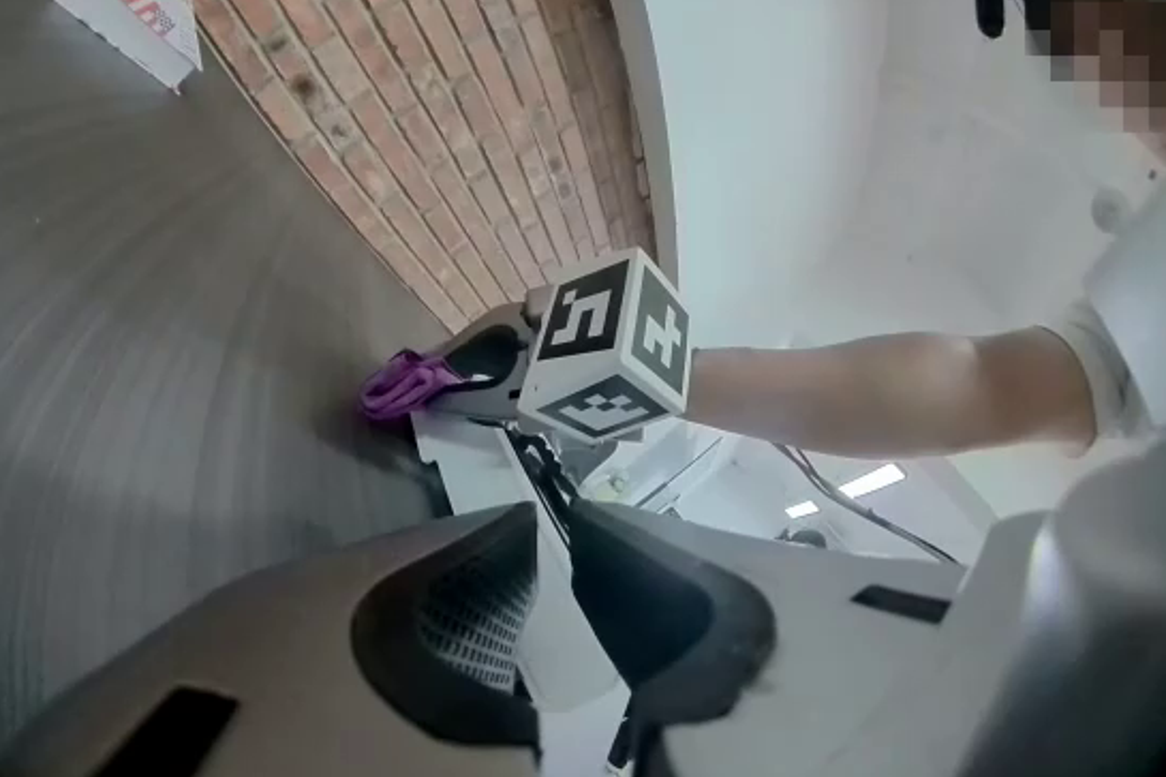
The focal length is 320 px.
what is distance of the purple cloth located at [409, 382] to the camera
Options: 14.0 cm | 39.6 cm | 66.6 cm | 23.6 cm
23.6 cm
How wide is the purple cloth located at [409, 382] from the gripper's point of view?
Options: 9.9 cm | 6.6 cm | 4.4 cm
4.4 cm
